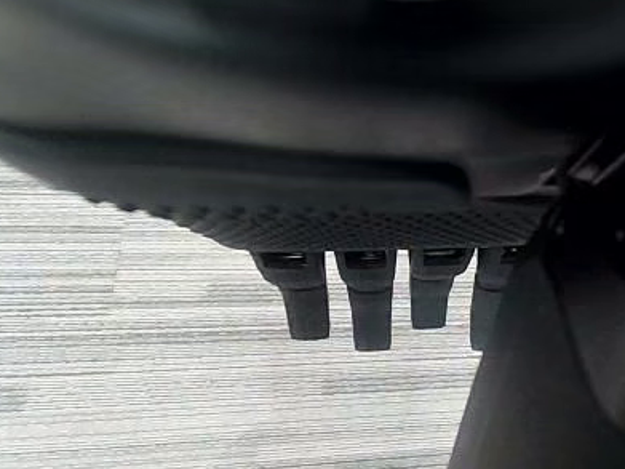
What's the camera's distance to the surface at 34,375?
622 mm from the camera.
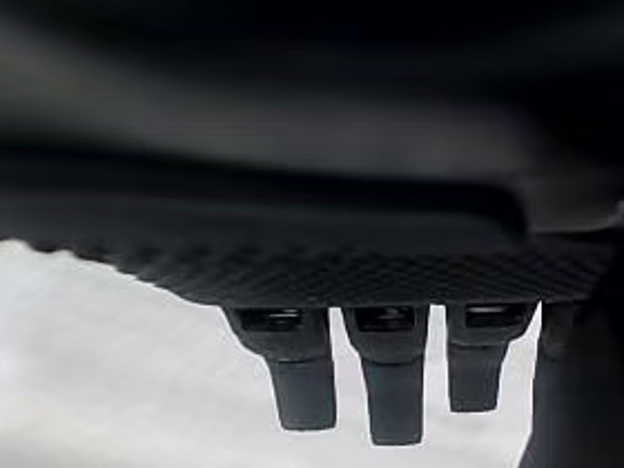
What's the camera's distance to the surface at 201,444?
577 mm from the camera.
